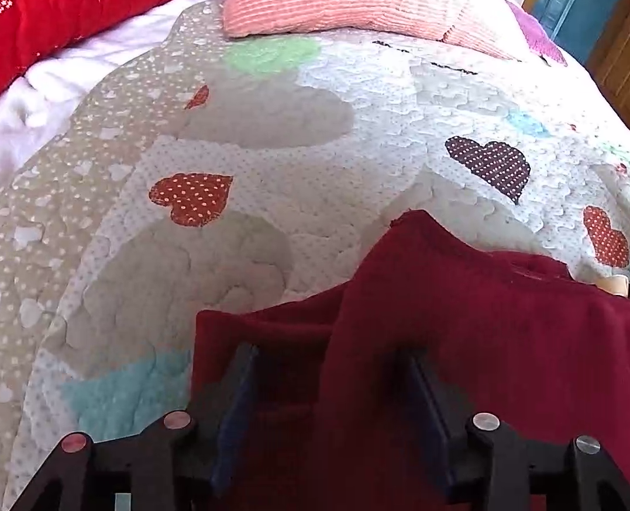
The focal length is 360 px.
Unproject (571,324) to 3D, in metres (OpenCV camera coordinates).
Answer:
(0.123, 0.032, 0.139)

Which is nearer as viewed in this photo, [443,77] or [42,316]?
[42,316]

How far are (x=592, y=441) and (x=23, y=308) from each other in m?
0.207

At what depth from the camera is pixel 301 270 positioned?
16.0 cm

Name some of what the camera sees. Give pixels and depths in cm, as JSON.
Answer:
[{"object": "maroon garment", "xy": [509, 355], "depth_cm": 13.0}]

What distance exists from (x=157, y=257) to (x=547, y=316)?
7.11 inches

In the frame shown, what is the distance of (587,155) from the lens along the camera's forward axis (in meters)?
0.297

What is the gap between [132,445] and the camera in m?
0.069

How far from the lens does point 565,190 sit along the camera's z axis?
0.250 metres

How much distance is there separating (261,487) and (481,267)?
126mm

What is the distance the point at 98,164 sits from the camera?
177mm

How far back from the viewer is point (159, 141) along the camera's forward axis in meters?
0.196

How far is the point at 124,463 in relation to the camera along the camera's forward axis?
0.063 metres

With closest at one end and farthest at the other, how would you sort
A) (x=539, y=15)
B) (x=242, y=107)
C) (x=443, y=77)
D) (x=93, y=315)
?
(x=93, y=315)
(x=242, y=107)
(x=443, y=77)
(x=539, y=15)

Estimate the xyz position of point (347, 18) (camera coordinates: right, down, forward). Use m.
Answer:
(0.032, -0.254, 0.323)

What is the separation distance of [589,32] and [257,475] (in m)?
3.611

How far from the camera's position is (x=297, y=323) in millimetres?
135

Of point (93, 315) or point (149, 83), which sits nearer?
point (93, 315)
